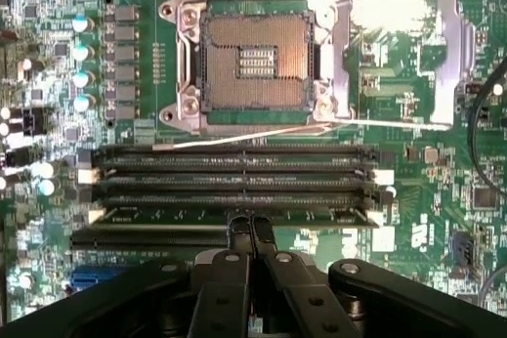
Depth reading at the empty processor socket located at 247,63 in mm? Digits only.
202
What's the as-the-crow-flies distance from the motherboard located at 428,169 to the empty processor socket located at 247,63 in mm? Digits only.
111
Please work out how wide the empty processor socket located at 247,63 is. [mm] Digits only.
57
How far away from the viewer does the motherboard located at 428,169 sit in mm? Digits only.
202
